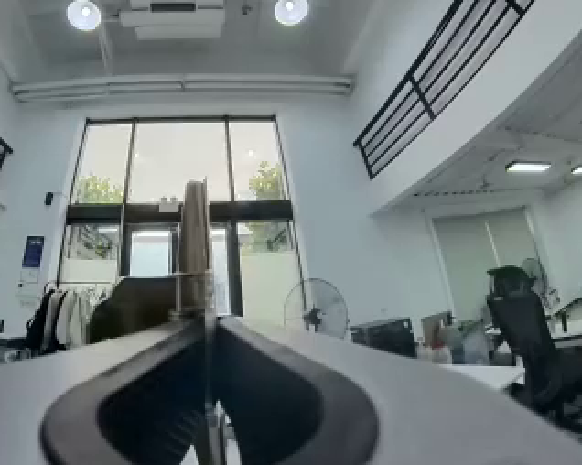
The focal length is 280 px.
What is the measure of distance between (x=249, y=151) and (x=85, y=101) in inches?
128.48

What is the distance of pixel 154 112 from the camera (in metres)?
4.163

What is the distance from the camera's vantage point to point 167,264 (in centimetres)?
371.2

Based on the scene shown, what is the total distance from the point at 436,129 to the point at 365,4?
2.396m

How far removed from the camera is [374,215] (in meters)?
4.461

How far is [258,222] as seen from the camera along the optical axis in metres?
4.318

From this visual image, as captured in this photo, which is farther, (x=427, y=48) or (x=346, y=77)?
(x=346, y=77)

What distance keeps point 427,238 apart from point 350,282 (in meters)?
1.646

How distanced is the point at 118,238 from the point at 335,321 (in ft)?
10.383

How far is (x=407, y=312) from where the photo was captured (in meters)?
4.124

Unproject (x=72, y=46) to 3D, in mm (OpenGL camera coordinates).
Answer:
(-4023, 3498, -3343)

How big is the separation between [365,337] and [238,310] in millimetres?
1681

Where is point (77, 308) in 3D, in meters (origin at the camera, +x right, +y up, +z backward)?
(-2.473, -1.037, -2.665)

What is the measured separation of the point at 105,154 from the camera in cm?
382.9

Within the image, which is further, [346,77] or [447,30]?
[346,77]

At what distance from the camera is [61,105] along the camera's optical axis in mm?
3513

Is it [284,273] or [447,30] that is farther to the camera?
[284,273]

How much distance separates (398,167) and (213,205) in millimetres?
2728

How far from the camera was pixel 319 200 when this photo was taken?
4.308 metres

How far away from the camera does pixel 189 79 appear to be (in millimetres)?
3850

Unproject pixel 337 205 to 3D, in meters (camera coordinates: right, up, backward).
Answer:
(0.728, 0.399, -4.345)
